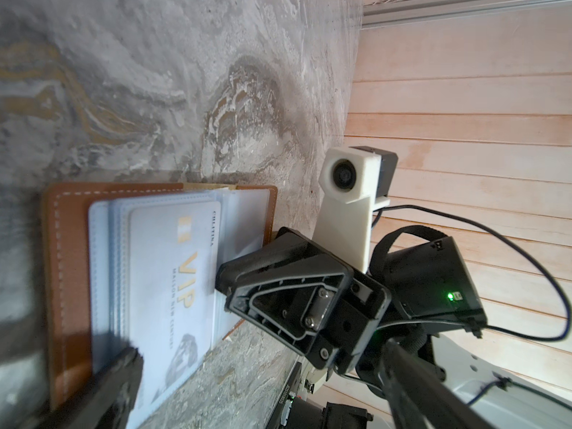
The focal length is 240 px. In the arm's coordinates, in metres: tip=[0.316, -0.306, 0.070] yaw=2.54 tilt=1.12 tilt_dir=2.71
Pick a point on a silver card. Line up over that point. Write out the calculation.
Silver card: at (163, 275)
Where the gripper would land: (165, 321)
Error right in the picture: about 0.002 m
Error up in the picture: about 0.022 m
Picture right, in the arm's axes = (cos(yaw), sin(yaw)) = (cos(2.54), sin(2.54)) = (-0.824, 0.566)
Picture up, in the arm's axes = (-sin(yaw), cos(yaw)) = (-0.566, -0.824)
Move = error right * picture right + error up * picture up = 0.002 * (-0.824, 0.566) + 0.022 * (-0.566, -0.824) = (-0.014, -0.017) m
Target = tip + move = (0.316, -0.306) + (-0.014, -0.017) = (0.302, -0.323) m
Length of the move = sqrt((-0.014)^2 + (-0.017)^2) = 0.022 m
Lined up already (within 0.02 m)? 0.022 >= 0.02, so no
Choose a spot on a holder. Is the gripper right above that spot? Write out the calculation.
Holder: at (68, 257)
Where the gripper would land: (165, 321)
Error right in the picture: about -0.029 m
Error up in the picture: about 0.042 m
Picture right, in the arm's axes = (cos(yaw), sin(yaw)) = (cos(2.54), sin(2.54)) = (-0.824, 0.566)
Picture up, in the arm's axes = (-sin(yaw), cos(yaw)) = (-0.566, -0.824)
Move = error right * picture right + error up * picture up = -0.029 * (-0.824, 0.566) + 0.042 * (-0.566, -0.824) = (0.000, -0.051) m
Target = tip + move = (0.316, -0.306) + (0.000, -0.051) = (0.316, -0.357) m
Length of the move = sqrt(0.000^2 + (-0.051)^2) = 0.051 m
Lined up (within 0.02 m)? 0.051 >= 0.02, so no
